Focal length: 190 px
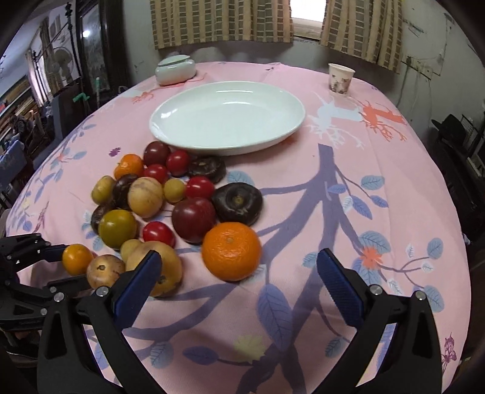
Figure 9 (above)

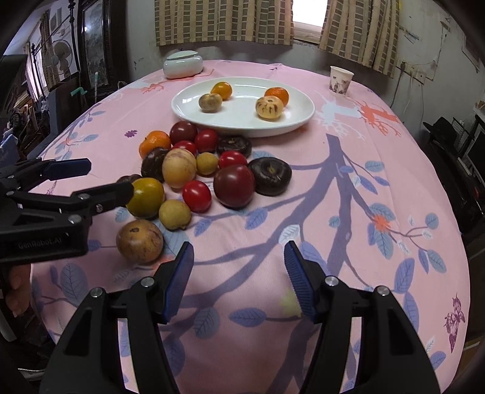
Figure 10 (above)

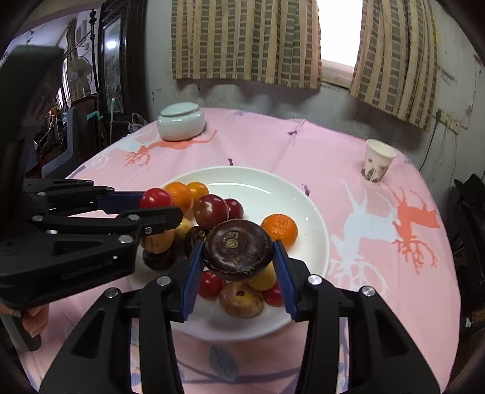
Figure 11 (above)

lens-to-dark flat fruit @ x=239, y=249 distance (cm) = 10.8
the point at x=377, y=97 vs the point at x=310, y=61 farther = point at x=310, y=61
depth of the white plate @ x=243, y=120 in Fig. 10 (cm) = 28.7
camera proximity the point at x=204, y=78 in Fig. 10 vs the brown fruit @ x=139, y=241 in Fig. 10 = brown fruit @ x=139, y=241 in Fig. 10
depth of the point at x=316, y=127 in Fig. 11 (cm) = 53.4
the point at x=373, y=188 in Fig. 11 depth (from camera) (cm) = 31.6
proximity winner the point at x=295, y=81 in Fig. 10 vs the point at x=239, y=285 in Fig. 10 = point at x=239, y=285 in Fig. 10
